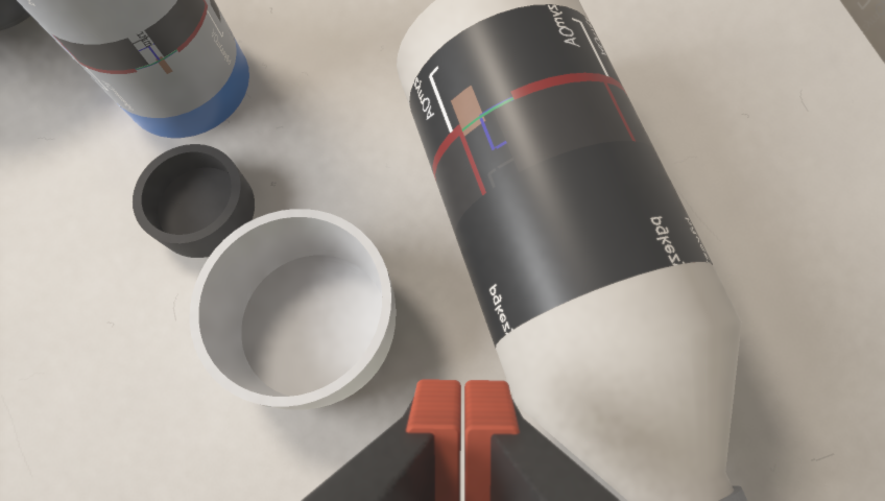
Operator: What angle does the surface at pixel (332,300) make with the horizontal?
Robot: around 0 deg
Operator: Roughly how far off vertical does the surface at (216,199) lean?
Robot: around 90 deg
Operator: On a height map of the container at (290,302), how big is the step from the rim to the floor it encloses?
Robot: around 3 cm
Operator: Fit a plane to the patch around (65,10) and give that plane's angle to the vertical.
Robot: around 0 deg
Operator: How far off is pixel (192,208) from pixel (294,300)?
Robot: around 5 cm
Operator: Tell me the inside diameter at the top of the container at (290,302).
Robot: around 6 cm
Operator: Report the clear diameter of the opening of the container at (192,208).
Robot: around 3 cm
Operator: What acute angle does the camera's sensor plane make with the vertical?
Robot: around 70 deg
